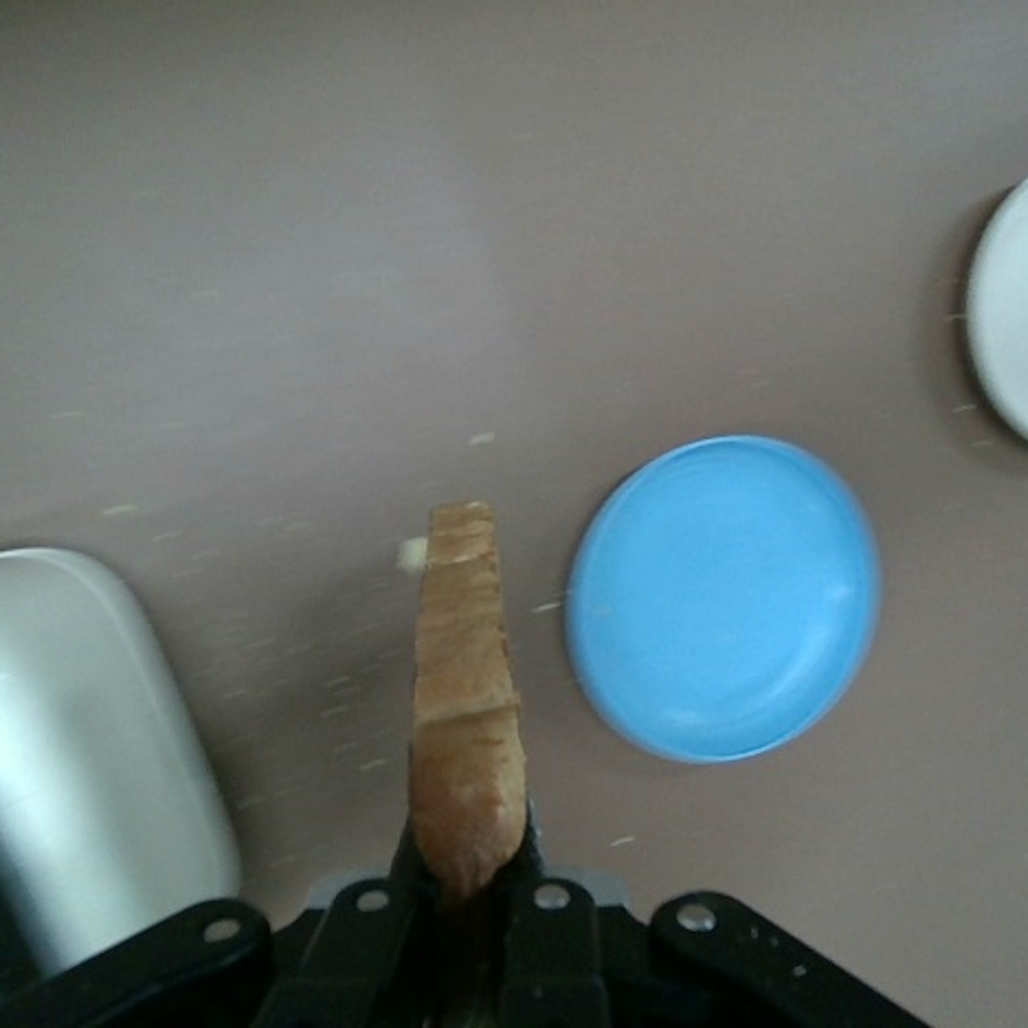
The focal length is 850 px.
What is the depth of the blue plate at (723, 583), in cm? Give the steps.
Real span ≈ 19.7 cm
Edge pixels: (722, 438), (722, 758)
Span in pixels = 758 - 438 = 320 px
Depth = focal length * real span / span in pixels = 850 * 19.7 / 320 = 52.3 cm
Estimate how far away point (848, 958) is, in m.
0.584
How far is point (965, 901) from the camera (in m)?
0.604
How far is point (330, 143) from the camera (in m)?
0.452
